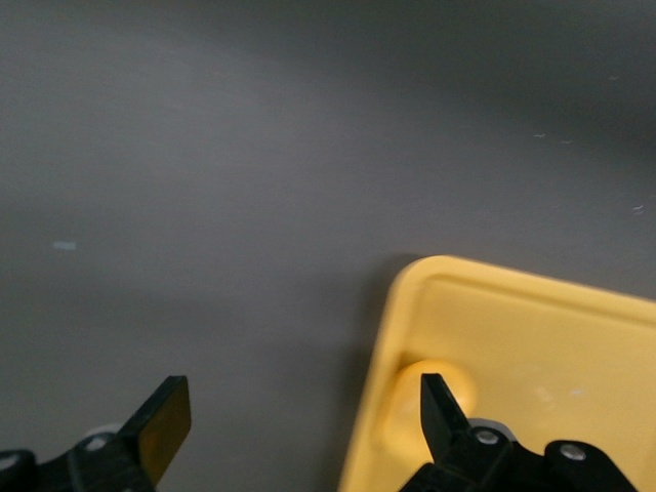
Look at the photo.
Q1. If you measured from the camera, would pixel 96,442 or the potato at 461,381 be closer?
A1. Depth-wise, of pixel 96,442 and the potato at 461,381, the nearer is pixel 96,442.

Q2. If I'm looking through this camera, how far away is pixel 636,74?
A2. The depth at pixel 636,74 is 0.314 m.

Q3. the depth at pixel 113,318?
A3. Pixel 113,318 has a depth from the camera of 0.342 m.

